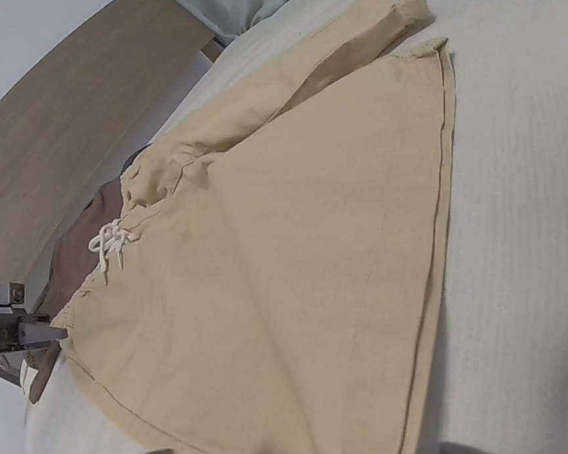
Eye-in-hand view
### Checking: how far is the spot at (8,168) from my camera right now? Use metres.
Approximately 0.872 m.

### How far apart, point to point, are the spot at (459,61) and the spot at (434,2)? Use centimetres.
Approximately 13.5 cm.

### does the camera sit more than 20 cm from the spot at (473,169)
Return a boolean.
False

